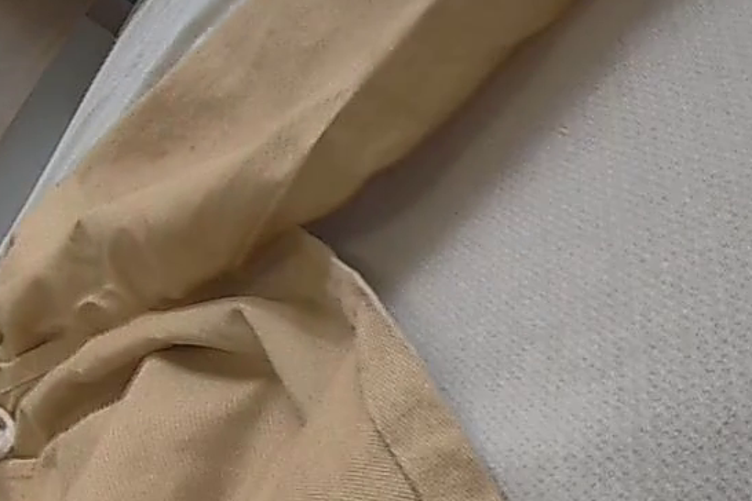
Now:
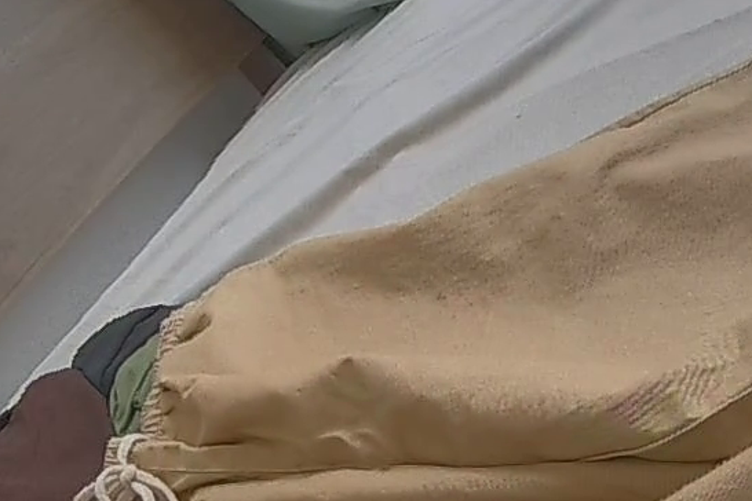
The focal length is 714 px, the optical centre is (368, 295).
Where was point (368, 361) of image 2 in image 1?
[92, 216]
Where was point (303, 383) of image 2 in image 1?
[52, 259]
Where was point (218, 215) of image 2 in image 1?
[73, 158]
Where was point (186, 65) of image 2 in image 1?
[31, 27]
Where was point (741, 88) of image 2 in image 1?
out of view
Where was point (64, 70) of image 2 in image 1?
out of view
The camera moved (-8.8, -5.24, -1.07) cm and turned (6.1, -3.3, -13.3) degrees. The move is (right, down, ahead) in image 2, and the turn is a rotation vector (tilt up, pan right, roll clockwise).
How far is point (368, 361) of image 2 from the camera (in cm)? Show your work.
Same point in image 1: (92, 216)
Lens distortion: too large to triangulate
Estimated depth ≈ 29.3 cm
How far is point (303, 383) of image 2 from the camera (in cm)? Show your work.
Same point in image 1: (52, 259)
Lens distortion: too large to triangulate
Estimated depth ≈ 31.4 cm
